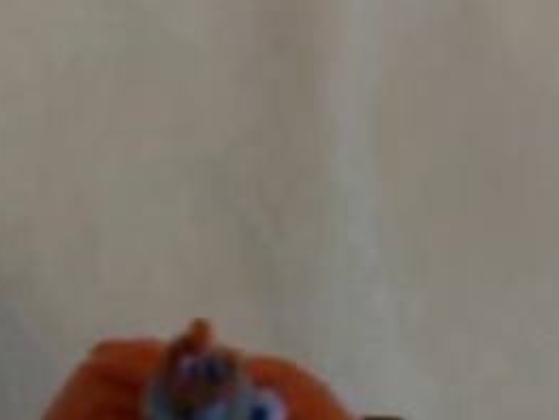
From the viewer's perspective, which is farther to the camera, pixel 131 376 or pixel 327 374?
pixel 327 374

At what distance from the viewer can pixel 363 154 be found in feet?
0.567

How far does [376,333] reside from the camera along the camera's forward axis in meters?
0.176

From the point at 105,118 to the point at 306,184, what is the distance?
0.028 m

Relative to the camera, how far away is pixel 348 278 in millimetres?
175

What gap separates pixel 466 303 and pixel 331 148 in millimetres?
28

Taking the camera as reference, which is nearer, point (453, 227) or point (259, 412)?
point (259, 412)

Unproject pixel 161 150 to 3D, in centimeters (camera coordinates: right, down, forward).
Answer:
(-1.5, -0.8, 16.9)

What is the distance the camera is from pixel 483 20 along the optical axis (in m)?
0.173

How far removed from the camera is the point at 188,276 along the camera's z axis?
0.563ft

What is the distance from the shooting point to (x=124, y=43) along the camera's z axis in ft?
0.546

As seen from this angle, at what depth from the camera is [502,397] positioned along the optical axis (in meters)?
0.180

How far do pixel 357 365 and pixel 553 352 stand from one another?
0.027m

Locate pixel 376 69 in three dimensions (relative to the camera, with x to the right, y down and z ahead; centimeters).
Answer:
(1.3, -1.8, 17.2)

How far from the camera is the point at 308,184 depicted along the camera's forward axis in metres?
0.172

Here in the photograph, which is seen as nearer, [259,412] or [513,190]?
[259,412]

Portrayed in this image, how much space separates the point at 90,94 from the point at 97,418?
8.2 centimetres

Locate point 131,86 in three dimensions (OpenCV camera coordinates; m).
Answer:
(-0.019, -0.016, 0.167)

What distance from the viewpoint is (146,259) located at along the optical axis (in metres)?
0.170

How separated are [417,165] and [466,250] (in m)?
0.013
